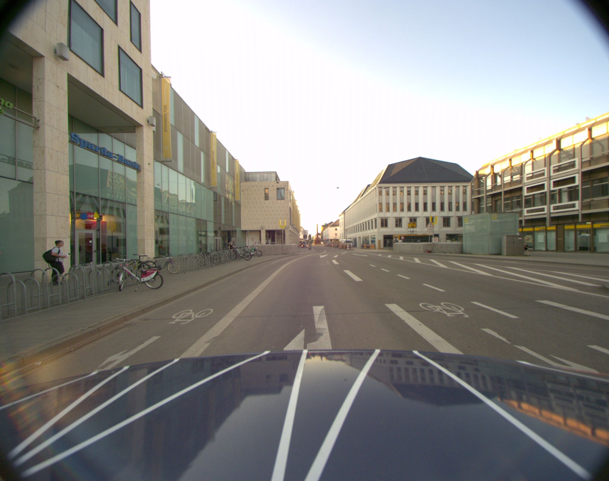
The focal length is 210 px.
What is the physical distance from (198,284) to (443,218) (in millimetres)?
47960

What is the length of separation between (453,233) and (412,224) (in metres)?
12.3

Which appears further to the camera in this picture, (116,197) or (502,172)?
(502,172)

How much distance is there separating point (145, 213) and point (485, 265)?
21.7 metres

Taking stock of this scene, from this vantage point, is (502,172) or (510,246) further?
(502,172)

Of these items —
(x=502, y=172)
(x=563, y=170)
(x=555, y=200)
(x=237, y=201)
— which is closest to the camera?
(x=563, y=170)

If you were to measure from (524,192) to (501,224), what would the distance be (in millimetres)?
10171

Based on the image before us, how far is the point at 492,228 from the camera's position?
20.3 meters

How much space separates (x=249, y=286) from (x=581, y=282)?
453 inches

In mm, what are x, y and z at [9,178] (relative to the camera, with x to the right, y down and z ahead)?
(-13691, -2976, 9869)

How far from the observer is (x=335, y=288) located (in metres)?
7.38

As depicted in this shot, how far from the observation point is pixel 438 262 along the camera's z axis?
47.3ft

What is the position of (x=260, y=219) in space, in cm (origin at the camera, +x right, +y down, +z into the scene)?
(-927, -468, 4366)

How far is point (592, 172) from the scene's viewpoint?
20.4 m

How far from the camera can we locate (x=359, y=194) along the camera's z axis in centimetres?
6936

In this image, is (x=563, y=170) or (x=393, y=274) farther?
(x=563, y=170)

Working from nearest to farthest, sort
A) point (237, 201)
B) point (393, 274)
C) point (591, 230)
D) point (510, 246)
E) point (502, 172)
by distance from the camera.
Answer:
point (393, 274) < point (510, 246) < point (591, 230) < point (502, 172) < point (237, 201)

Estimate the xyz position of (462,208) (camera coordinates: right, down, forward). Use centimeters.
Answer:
(3163, -687, 4312)

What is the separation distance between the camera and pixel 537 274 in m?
9.19

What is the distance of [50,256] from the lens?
7990 mm

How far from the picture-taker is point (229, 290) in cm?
757

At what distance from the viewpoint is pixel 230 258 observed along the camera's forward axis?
56.3 feet

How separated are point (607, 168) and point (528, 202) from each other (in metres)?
12.3
